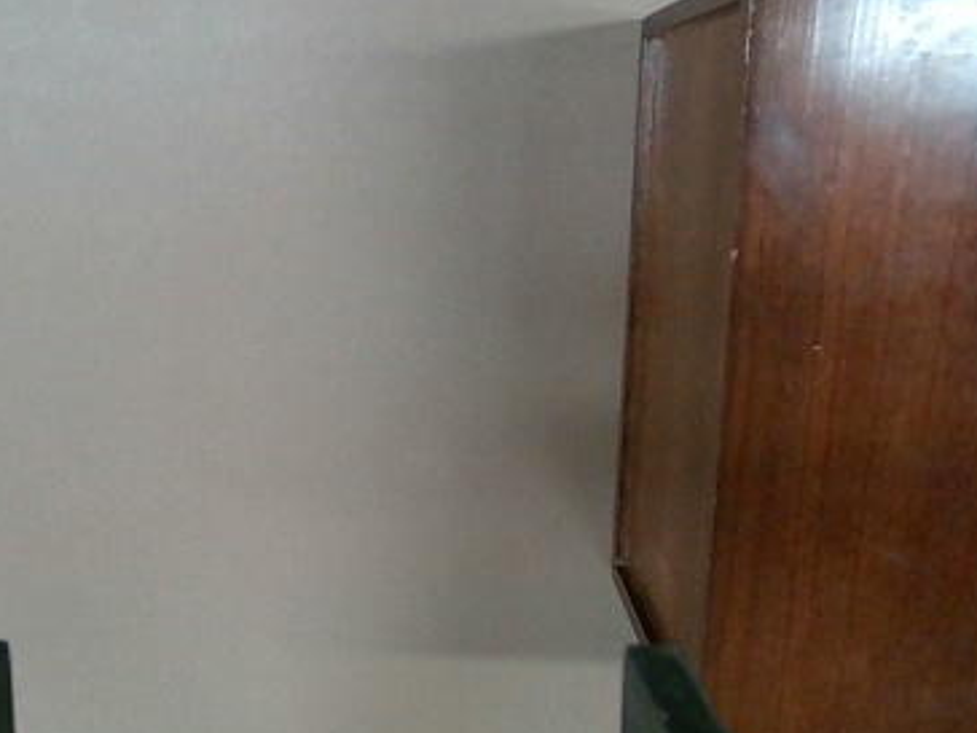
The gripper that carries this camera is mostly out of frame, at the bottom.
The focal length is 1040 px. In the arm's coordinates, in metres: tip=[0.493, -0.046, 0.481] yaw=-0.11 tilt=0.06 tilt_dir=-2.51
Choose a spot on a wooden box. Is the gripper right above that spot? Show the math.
Wooden box: pixel (924, 481)
Spot straight below the gripper: (402, 304)
Offset right in the picture ≈ 0.224 m
Offset up in the picture ≈ -0.051 m
Picture right, in the arm's axes = (cos(yaw), sin(yaw)) = (cos(-0.11), sin(-0.11)) = (0.994, -0.110)
Picture up, in the arm's axes = (-sin(yaw), cos(yaw)) = (0.110, 0.994)
Move = offset right × picture right + offset up × picture up = 0.224 × (0.994, -0.110) + (-0.051) × (0.110, 0.994) = (0.217, -0.075) m
Target = tip + move = (0.493, -0.046) + (0.217, -0.075) = (0.710, -0.121) m
Distance to move = √(0.217² + (-0.075)²) = 0.230 m
Lined up (within 0.02 m)? 0.230 ≥ 0.02, so no
